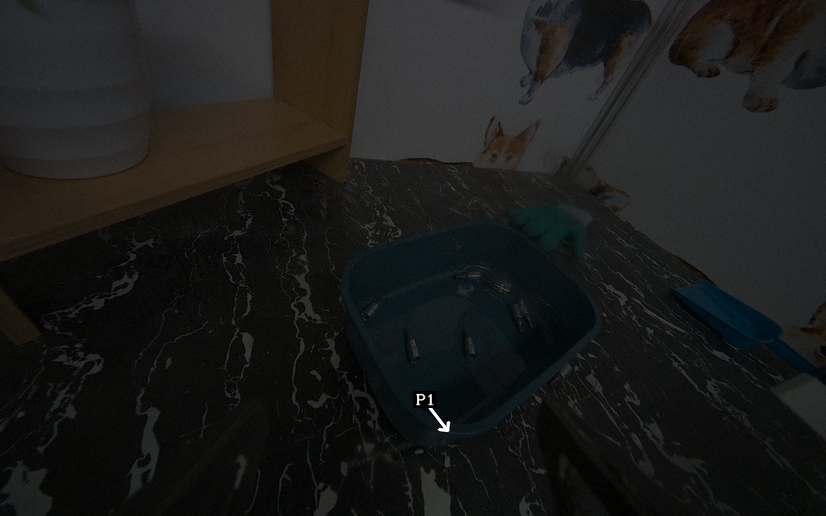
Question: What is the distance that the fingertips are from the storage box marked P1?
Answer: I'd put it at 9.9 cm.

